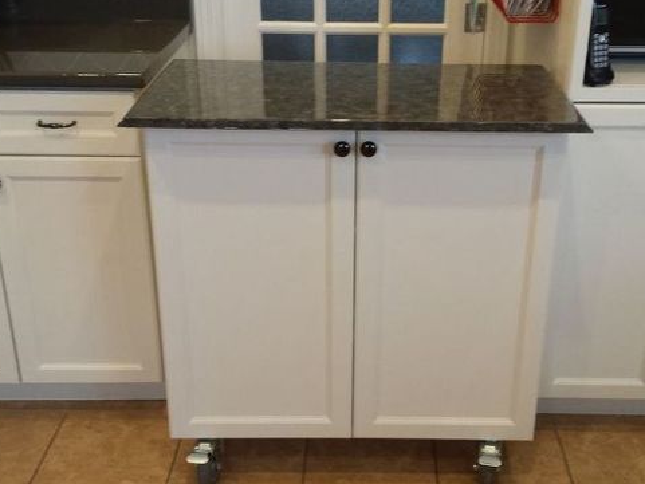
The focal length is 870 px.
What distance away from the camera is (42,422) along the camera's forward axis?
2164 millimetres

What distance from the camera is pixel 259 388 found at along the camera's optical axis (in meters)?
1.82

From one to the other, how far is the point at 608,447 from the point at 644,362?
224 millimetres

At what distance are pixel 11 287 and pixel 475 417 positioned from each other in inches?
43.1

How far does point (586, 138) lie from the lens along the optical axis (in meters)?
1.79

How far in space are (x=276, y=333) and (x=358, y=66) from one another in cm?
63

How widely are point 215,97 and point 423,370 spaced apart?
697 mm

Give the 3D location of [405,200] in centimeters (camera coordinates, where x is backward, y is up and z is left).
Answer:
(-162, 8, -16)

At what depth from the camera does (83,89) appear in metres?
1.82

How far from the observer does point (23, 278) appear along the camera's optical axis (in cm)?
201

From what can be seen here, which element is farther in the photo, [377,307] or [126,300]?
[126,300]

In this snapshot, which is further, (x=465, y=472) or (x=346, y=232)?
(x=465, y=472)

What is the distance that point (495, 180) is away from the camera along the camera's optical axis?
159cm

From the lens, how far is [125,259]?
199cm

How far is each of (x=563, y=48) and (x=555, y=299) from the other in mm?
559

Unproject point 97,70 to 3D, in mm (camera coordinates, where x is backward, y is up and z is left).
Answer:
(-1823, 358, 470)

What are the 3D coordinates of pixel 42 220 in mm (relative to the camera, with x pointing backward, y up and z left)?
(-1945, 48, 624)

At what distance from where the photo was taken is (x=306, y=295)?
1.72 m

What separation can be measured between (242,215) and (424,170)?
35 cm

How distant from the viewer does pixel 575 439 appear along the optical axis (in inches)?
82.2
